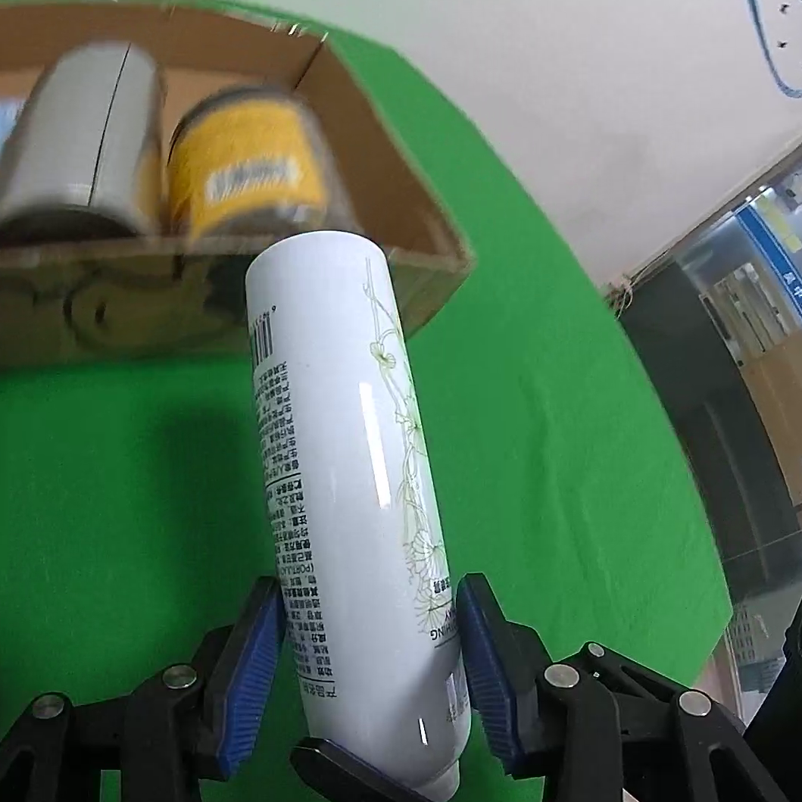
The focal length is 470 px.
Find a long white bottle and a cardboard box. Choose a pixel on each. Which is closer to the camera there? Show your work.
Long white bottle: at (361, 563), depth: about 10.3 cm
Cardboard box: at (201, 313), depth: about 16.5 cm
Compare the depths: 10.3 < 16.5
Closer to the camera: long white bottle
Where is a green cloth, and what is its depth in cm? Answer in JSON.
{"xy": [126, 522], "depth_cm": 15.8}
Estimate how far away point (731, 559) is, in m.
2.014
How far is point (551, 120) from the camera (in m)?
1.087
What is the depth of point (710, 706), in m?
0.058
